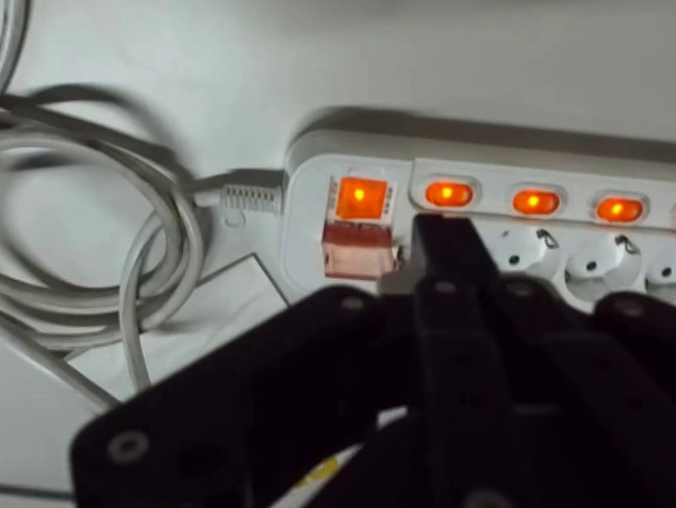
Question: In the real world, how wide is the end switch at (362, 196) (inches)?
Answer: 0.9

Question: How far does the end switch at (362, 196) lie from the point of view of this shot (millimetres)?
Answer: 307

